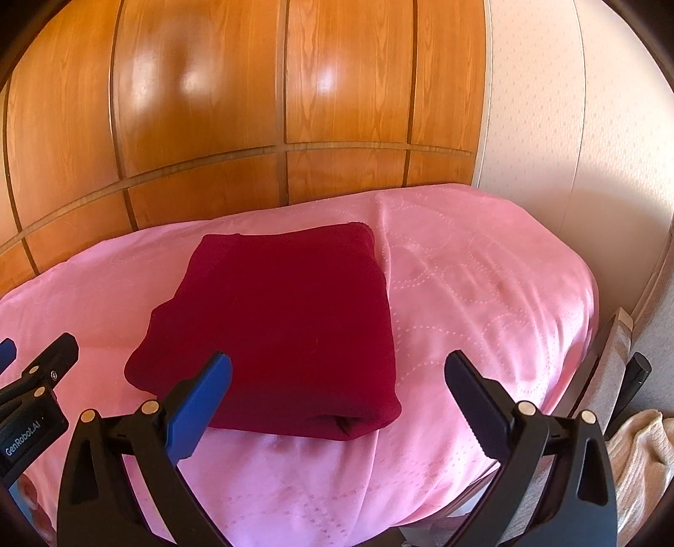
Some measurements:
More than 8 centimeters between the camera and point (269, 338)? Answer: yes
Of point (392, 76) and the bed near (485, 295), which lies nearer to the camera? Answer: the bed near (485, 295)
